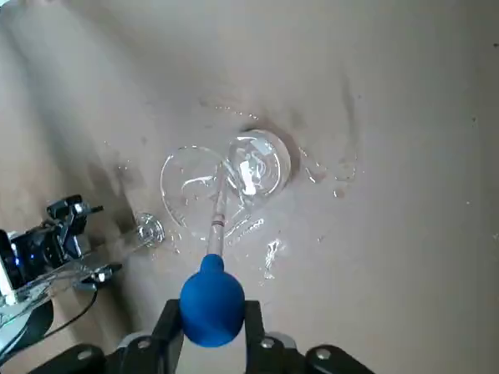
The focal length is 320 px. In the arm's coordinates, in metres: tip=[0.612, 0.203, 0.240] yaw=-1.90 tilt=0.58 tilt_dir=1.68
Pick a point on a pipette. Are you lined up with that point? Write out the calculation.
Pipette: at (211, 300)
Going straight down, the gripper lands at: (214, 314)
Offset right in the picture ≈ 0.007 m
Offset up in the picture ≈ 0.019 m
Picture right, in the arm's axes = (cos(yaw), sin(yaw)) = (cos(-1.90), sin(-1.90)) = (-0.323, -0.946)
Picture up, in the arm's axes = (-sin(yaw), cos(yaw)) = (0.946, -0.323)
Move = offset right · picture right + offset up · picture up = 0.007 · (-0.323, -0.946) + 0.019 · (0.946, -0.323) = (0.016, -0.013) m
Goal = tip + move = (0.612, 0.203) + (0.016, -0.013) = (0.628, 0.190) m
Distance to move = √(0.016² + (-0.013)²) = 0.021 m
Lined up (within 0.02 m)? 0.021 ≥ 0.02, so no
